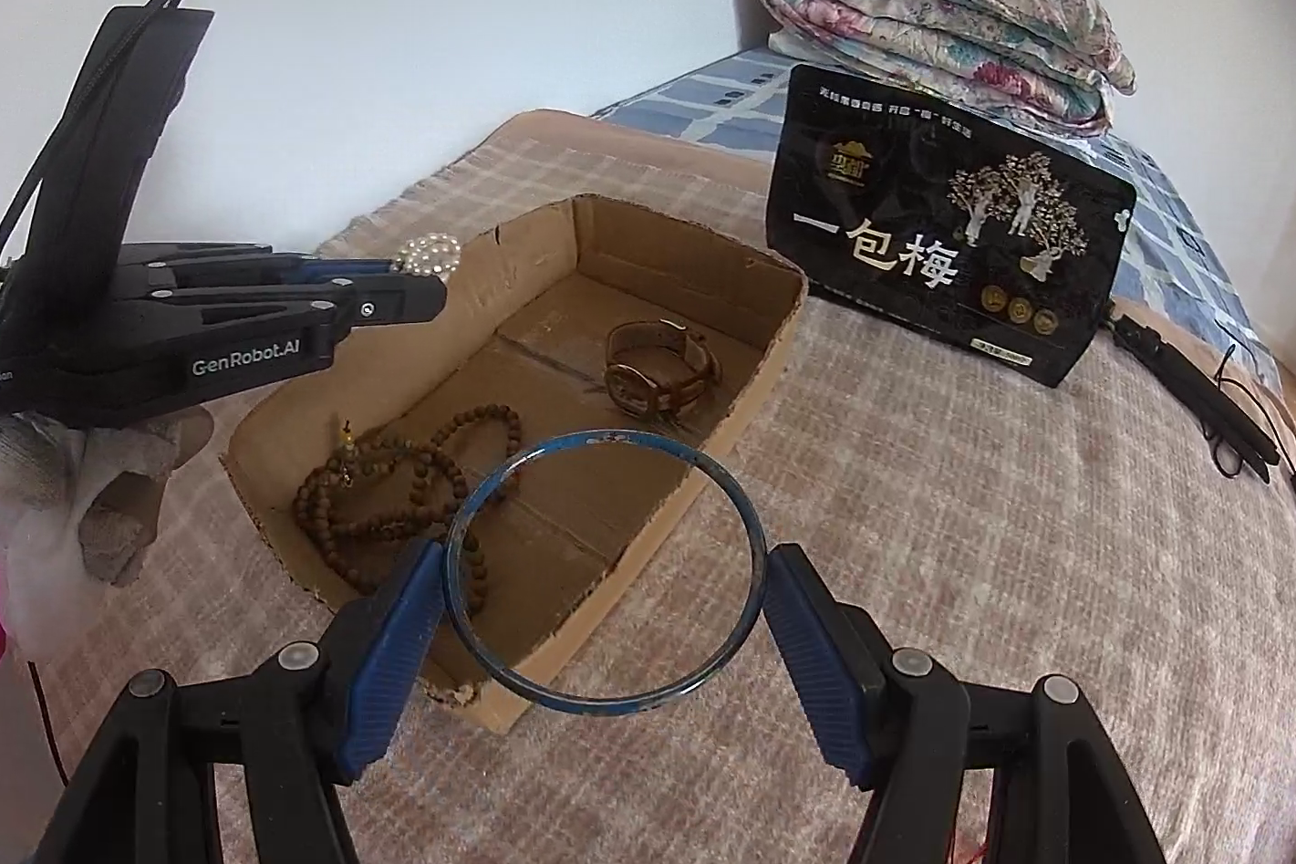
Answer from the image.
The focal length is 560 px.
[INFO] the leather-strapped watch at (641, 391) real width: 5.8 cm.
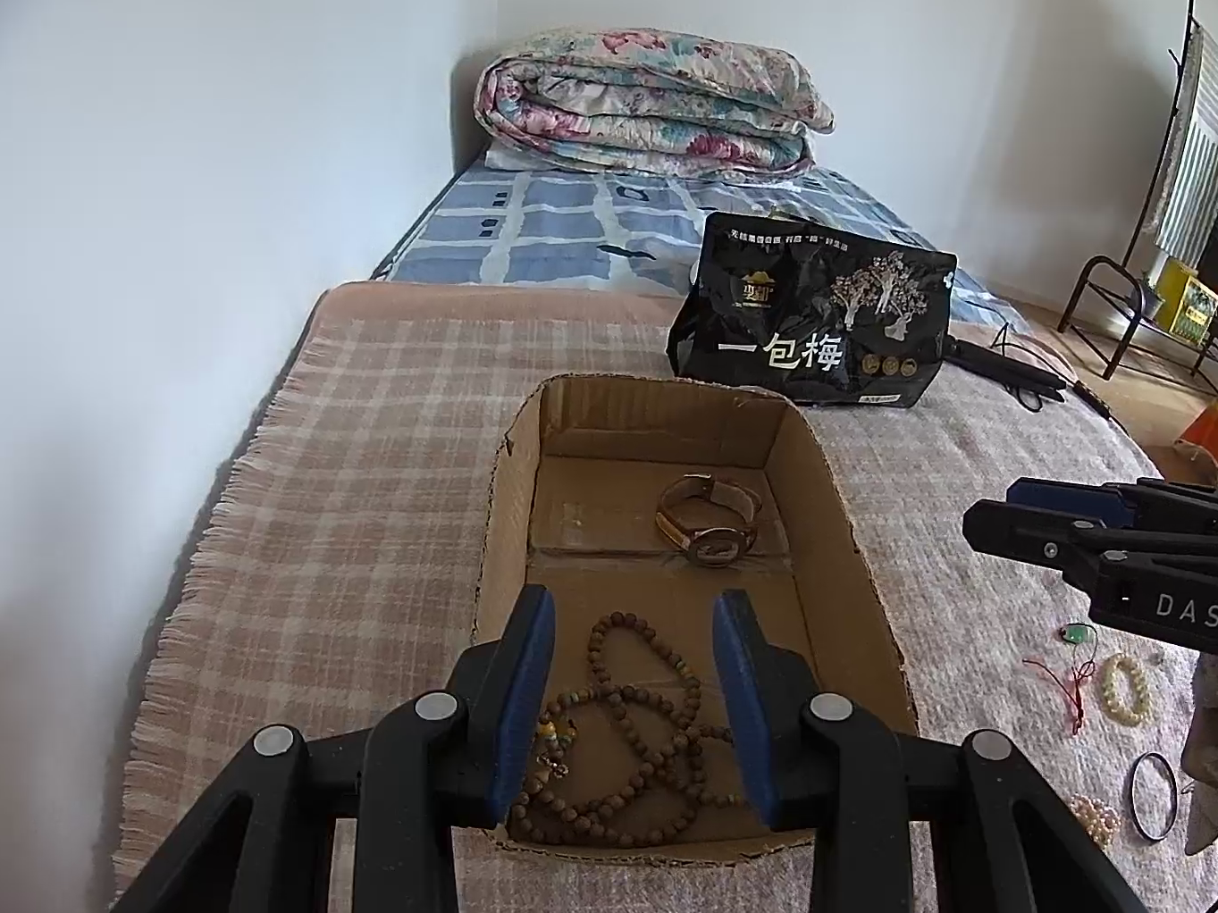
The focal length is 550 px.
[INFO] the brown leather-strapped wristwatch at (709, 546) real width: 6.1 cm.
